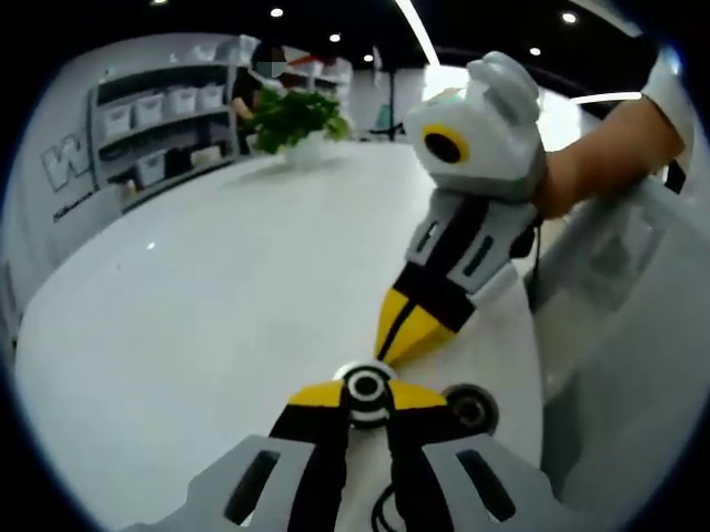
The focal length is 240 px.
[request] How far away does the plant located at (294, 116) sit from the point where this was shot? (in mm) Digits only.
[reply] 576
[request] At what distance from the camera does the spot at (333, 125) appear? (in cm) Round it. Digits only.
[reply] 63
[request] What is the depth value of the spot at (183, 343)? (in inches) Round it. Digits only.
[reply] 6
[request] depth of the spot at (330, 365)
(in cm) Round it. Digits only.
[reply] 16
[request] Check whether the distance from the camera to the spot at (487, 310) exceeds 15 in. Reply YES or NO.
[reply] NO
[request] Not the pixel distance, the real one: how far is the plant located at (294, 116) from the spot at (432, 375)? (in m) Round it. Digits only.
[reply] 0.73
